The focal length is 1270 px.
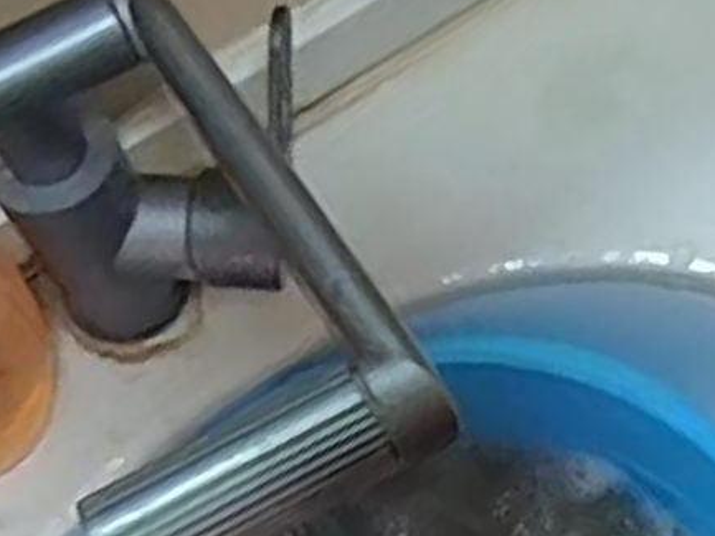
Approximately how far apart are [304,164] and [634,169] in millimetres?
145

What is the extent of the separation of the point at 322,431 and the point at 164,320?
25.8 centimetres

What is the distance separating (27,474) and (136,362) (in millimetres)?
59

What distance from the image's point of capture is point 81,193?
0.430 metres

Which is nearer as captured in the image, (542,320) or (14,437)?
(14,437)

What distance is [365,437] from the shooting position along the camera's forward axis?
26.7 cm

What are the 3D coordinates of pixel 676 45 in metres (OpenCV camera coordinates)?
(0.144, -0.101, 0.568)

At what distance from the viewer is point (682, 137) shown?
55.9 cm

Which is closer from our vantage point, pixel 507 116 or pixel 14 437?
pixel 14 437

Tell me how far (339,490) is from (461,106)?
329 millimetres

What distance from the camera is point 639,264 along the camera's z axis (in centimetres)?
53.0

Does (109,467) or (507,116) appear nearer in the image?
(109,467)

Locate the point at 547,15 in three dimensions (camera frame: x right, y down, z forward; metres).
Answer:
(0.086, -0.115, 0.574)

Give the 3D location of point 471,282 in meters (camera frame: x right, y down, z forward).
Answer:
(0.049, 0.006, 0.549)

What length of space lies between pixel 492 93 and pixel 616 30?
0.064 metres

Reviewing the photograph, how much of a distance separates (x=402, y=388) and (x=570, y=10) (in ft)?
1.145

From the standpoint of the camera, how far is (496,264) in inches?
21.70

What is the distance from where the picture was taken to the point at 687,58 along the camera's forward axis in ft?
1.858

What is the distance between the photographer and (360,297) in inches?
11.38

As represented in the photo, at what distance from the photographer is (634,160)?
1.830ft

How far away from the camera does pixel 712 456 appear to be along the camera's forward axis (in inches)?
20.04
